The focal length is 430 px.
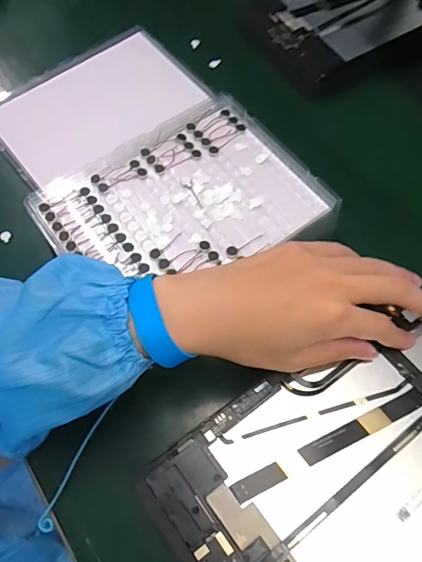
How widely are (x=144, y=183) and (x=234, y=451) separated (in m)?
0.244

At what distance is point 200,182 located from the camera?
0.388m

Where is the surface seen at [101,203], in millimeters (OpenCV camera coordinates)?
(-94, -64, 381)

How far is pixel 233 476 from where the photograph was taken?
26.7 centimetres

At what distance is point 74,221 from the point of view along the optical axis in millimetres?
375

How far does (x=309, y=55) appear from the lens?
0.485 metres

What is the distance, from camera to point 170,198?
382 millimetres

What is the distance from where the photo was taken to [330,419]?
0.280 meters

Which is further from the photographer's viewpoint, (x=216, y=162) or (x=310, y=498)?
(x=216, y=162)

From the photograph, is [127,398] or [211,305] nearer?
[211,305]

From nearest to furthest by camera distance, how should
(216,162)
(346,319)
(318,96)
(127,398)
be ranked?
(346,319) → (127,398) → (216,162) → (318,96)

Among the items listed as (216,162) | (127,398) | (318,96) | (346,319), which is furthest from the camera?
(318,96)

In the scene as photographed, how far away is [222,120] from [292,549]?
1.196 feet

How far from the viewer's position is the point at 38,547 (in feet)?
1.147

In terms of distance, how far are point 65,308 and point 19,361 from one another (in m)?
0.041

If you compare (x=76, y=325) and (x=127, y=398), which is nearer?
(x=76, y=325)

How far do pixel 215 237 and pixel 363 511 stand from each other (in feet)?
0.758

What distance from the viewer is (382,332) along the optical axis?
0.275 metres

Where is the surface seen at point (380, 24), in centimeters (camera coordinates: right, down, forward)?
(19.7, -29.2, 51.2)

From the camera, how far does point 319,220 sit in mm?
365

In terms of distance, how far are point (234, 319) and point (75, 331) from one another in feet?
0.324

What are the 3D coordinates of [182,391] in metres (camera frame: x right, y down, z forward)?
(-0.024, 0.095, 0.354)

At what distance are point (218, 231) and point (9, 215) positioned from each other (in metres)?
0.209
